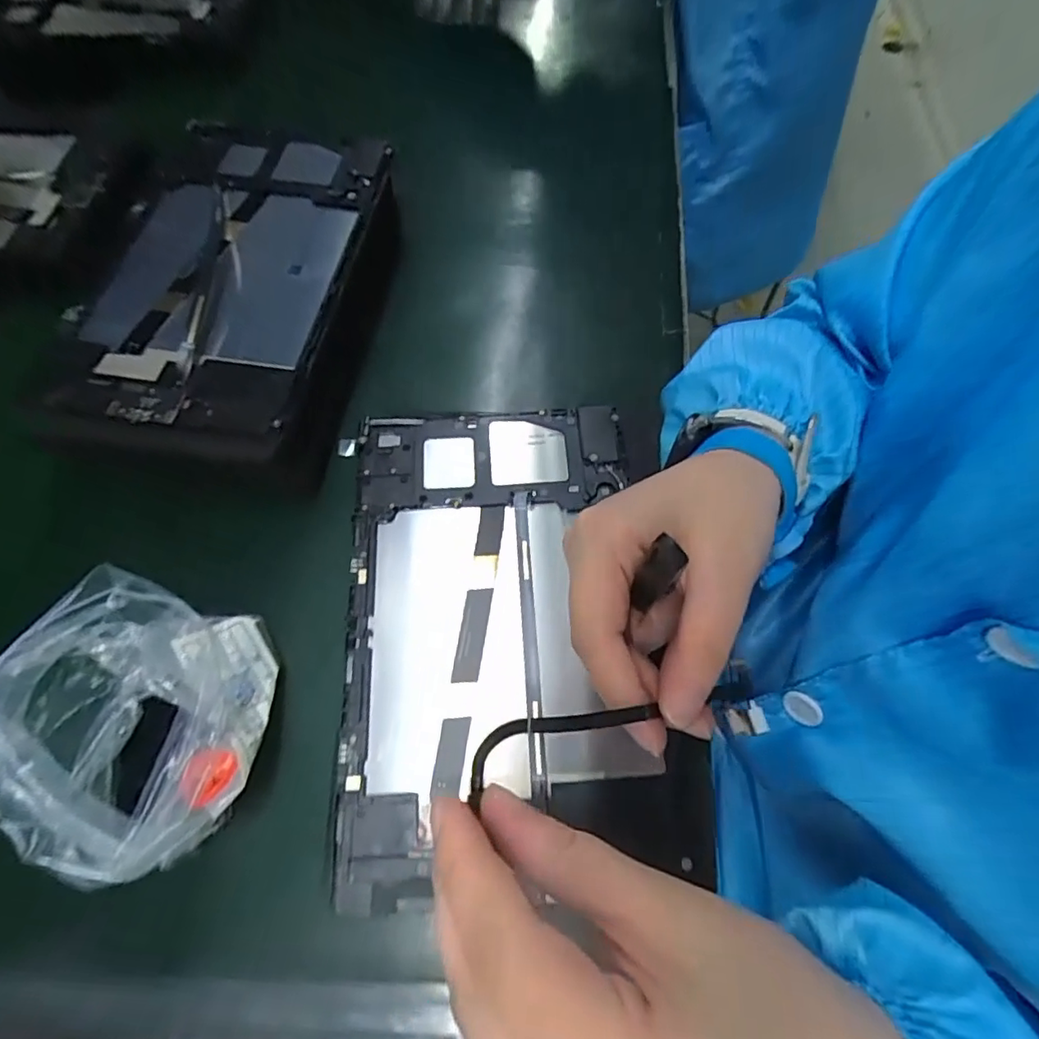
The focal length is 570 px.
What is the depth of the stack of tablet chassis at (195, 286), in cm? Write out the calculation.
Opposite edges: (283, 134), (170, 459)
True size ~ 21.4 cm
Apparent size = sqrt((283 - 170)**2 + (459 - 134)**2) = 344 px
Depth = focal length * true size / apparent size = 570 * 21.4 / 344 = 35.5 cm
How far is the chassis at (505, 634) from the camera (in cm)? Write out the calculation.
Opposite edges: (423, 418), (423, 905)
True size ~ 24.2 cm
Apparent size = 905 - 418 = 487 px
Depth = focal length * true size / apparent size = 570 * 24.2 / 487 = 28.3 cm
